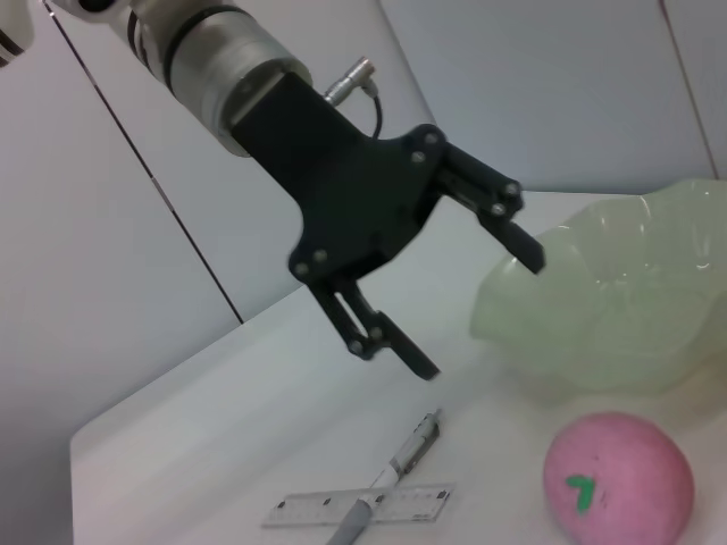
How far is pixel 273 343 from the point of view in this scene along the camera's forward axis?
0.771 metres

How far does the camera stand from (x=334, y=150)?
335mm

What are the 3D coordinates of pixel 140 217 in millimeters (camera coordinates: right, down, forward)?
(-272, -68, 815)

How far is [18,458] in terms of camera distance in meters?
0.789

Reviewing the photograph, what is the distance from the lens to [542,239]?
544mm

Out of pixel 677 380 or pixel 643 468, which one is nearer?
pixel 643 468

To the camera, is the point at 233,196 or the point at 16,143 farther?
the point at 233,196

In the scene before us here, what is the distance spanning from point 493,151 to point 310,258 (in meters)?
0.575

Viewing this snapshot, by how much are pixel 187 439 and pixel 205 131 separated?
374 millimetres

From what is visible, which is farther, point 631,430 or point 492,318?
point 492,318

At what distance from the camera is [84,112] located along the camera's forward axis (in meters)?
0.768

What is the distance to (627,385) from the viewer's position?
0.422 m

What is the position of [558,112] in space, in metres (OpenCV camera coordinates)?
(0.195, -0.169, 0.721)

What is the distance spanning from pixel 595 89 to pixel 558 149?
10.5 centimetres

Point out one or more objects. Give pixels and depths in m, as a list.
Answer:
- pink peach (617, 477): 0.305 m
- pale green fruit plate (615, 296): 0.517 m
- pen (398, 471): 0.444 m
- ruler (364, 506): 0.425 m

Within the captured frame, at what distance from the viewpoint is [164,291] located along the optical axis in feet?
2.751

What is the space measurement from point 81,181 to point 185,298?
0.181 meters

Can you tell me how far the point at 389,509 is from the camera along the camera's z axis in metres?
0.424
